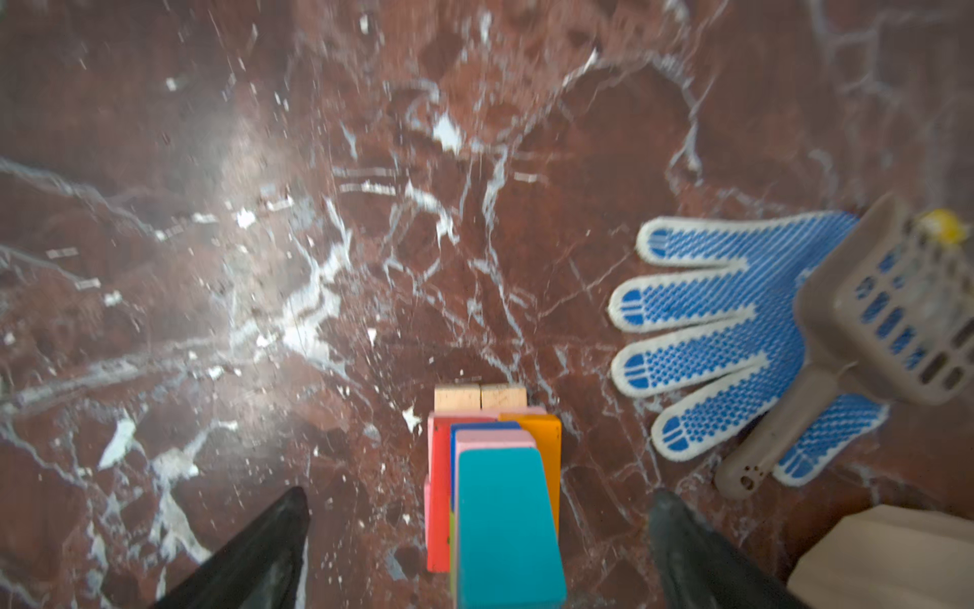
fingers to the teal wedge at [506, 527] forward along the gripper's pointing direction: 6 millimeters
claw tip to the scoop at [869, 326] distance: 235 millimeters
TCP approach distance the glove at [738, 338]: 110 millimeters
lateral and vertical fingertip move to the teal wedge at [506, 527]: Right 11 millimeters, down 20 millimeters
forward gap from the fingertips along the gripper's axis to the tan bars at [480, 396]: 83 millimeters
the tan bars at [480, 396] left/right from fingers: Right 5 millimeters
